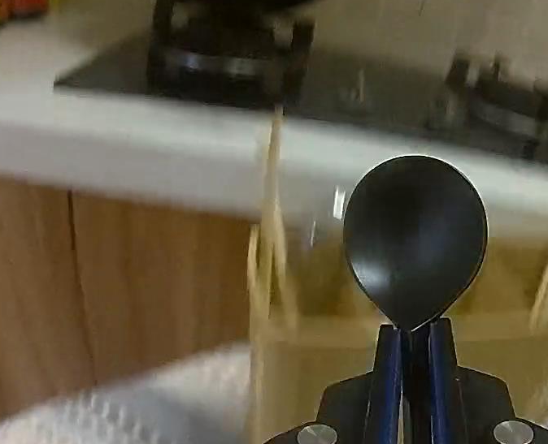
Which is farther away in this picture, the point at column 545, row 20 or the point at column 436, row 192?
The point at column 545, row 20 sits farther back.
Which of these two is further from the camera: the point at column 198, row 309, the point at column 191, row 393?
The point at column 198, row 309 is deeper.
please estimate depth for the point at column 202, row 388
It's about 12.9 inches away.
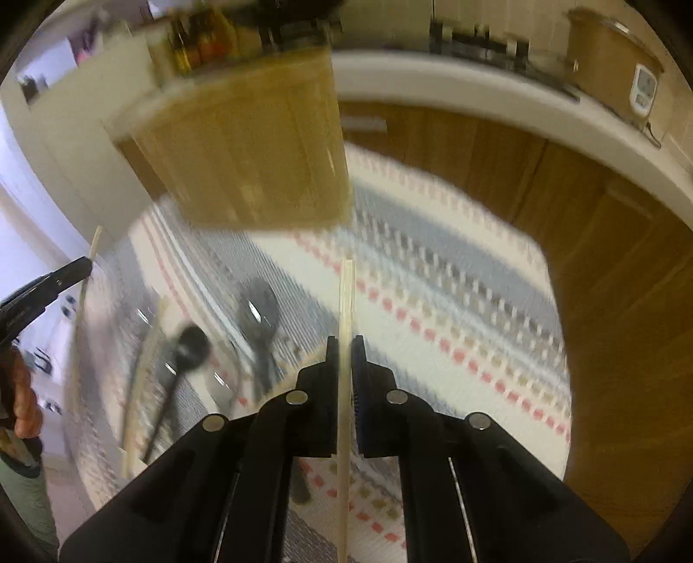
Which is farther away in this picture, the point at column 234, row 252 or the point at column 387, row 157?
The point at column 387, row 157 sits farther back.
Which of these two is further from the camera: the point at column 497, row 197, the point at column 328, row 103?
The point at column 497, row 197 is deeper.
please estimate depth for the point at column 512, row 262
It's about 7.9 inches away.
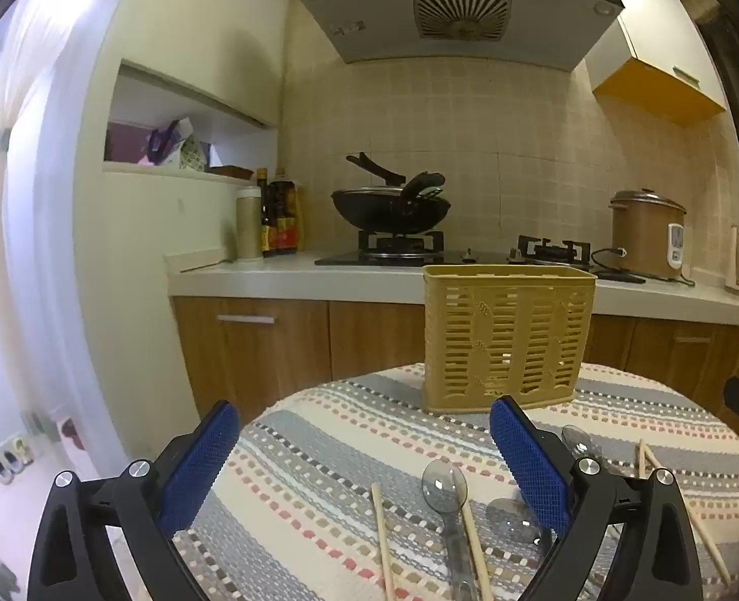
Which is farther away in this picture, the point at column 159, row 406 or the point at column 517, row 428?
The point at column 159, row 406 sits farther back.
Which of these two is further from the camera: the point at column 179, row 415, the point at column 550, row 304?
The point at column 179, row 415 is deeper.
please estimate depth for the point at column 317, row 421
It's about 12.0 inches away.
